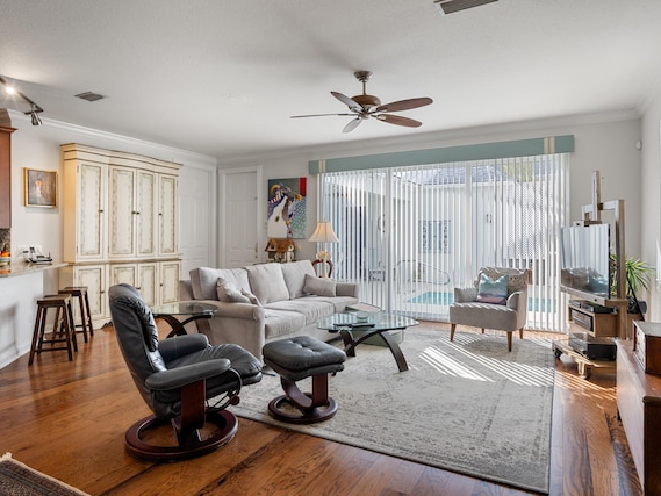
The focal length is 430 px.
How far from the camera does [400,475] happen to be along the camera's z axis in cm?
216

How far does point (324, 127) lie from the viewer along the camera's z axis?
222 inches

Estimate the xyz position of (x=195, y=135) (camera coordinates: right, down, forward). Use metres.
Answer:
(-1.89, -1.59, 6.15)

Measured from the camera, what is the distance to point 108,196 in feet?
19.1

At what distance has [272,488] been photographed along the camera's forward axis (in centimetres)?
207

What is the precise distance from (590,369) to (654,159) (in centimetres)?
217

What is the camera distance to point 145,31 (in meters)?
3.04

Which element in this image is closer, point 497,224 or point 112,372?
point 112,372

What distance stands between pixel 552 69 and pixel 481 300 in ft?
8.04

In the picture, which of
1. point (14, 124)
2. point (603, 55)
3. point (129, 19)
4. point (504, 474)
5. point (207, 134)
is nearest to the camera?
point (504, 474)

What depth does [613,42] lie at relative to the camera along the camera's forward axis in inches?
125

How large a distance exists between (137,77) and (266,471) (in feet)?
11.3

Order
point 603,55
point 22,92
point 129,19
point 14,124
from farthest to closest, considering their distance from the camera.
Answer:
point 14,124
point 22,92
point 603,55
point 129,19

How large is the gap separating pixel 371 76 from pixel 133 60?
6.48 feet

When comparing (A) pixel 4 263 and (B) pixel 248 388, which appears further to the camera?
(A) pixel 4 263

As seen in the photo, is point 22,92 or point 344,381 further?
point 22,92

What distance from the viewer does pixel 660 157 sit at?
3.85m

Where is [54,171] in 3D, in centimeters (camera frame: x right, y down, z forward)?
(-344, -95, 548)

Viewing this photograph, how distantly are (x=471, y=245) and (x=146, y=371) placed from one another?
450 centimetres

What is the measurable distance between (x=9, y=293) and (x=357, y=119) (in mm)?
3677

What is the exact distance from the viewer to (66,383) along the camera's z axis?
355 cm

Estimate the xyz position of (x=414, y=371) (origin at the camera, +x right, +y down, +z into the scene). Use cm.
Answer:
(73, 108, 379)

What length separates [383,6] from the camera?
2.71 meters
